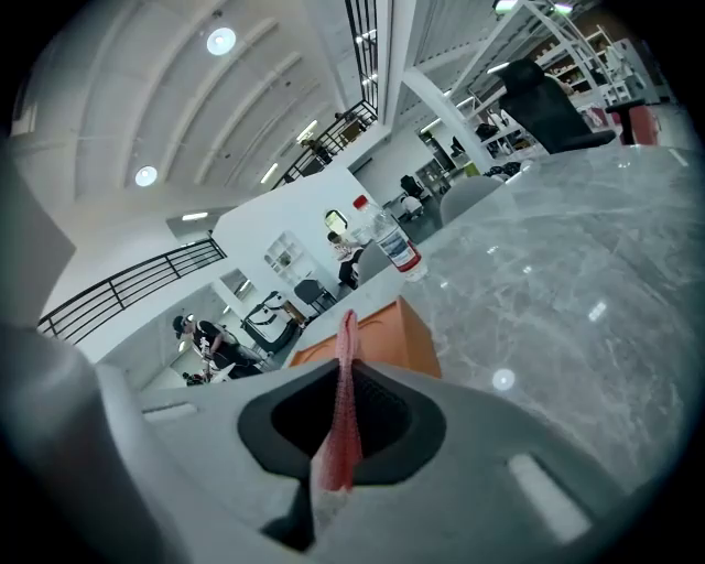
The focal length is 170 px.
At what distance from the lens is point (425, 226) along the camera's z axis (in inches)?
124.84

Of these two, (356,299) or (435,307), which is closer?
(435,307)

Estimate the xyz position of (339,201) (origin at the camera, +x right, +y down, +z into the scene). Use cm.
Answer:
(-18.5, -154.9, 318.5)

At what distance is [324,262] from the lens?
3.658 m

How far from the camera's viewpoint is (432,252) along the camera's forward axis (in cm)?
41.8

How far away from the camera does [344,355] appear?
0.100 metres

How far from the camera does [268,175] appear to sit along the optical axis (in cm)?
477.8

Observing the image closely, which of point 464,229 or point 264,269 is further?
point 264,269

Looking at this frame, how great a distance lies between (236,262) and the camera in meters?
3.869

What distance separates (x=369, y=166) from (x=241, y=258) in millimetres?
4323

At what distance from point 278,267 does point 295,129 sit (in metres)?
4.495

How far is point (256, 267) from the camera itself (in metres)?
3.843

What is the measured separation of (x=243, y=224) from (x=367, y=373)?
14.772ft

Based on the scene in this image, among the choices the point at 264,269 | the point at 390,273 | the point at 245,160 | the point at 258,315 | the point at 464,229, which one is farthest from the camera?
the point at 245,160

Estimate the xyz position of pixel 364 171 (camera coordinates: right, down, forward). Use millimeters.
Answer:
(437, -3088, 4343)

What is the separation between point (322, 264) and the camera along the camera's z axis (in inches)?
144.72

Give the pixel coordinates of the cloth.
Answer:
[340, 429]

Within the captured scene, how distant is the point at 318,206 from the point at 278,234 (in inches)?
44.41

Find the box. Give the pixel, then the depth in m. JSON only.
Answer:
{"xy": [380, 335], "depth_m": 0.198}
